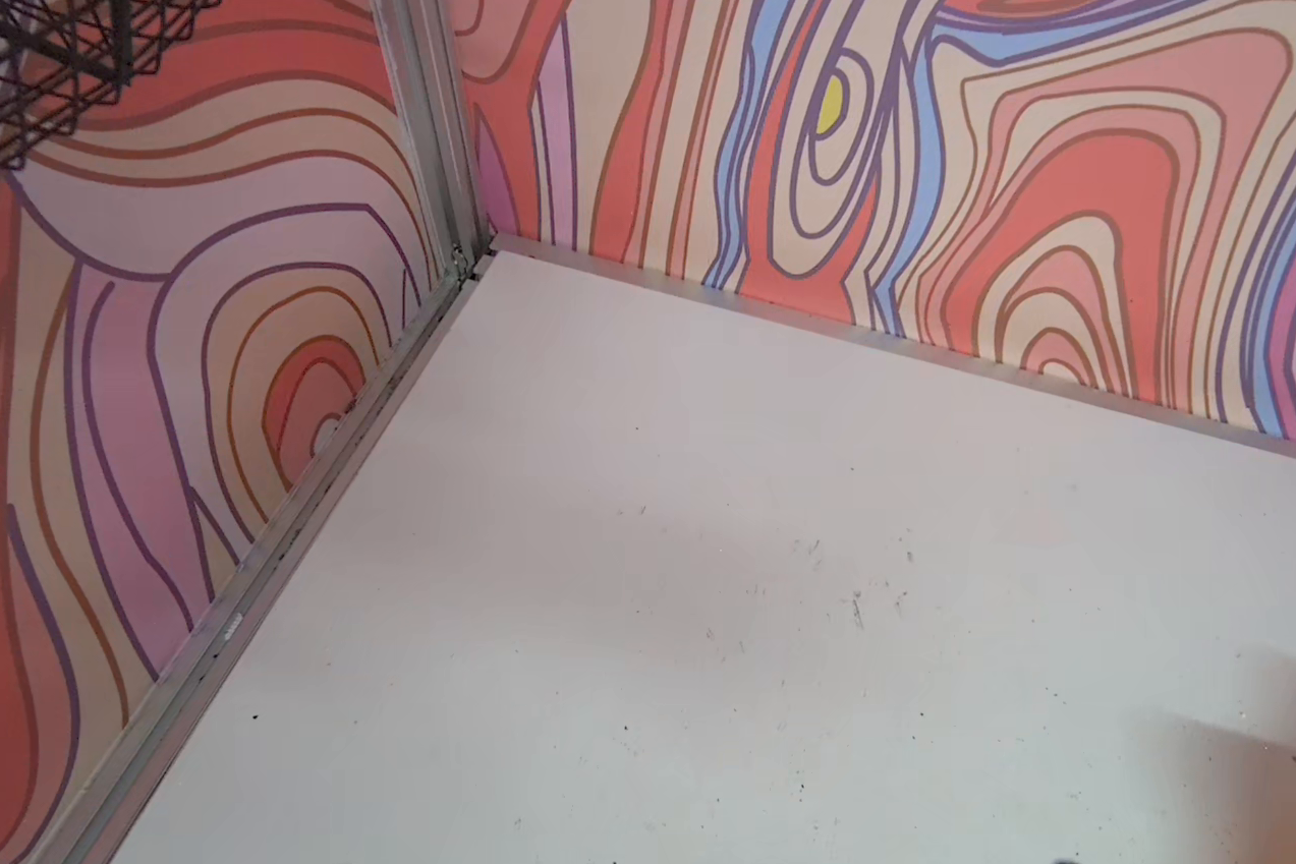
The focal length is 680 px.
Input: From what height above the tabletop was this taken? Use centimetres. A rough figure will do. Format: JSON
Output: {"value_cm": 35}
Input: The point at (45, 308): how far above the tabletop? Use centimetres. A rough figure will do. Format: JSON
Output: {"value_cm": 13}
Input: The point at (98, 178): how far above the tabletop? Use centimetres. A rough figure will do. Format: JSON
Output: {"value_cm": 16}
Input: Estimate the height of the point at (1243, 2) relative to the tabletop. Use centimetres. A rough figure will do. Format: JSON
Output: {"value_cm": 22}
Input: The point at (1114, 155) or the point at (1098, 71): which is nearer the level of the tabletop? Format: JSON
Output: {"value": "point at (1114, 155)"}
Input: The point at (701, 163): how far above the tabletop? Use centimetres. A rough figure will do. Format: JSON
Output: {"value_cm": 7}
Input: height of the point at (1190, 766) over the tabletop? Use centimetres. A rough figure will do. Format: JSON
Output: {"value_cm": 0}
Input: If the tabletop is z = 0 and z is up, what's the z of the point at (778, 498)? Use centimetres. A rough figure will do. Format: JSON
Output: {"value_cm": 0}
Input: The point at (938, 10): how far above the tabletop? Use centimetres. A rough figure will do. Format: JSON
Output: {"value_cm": 18}
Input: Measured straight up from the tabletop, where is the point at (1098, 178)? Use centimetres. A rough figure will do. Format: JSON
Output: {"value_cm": 12}
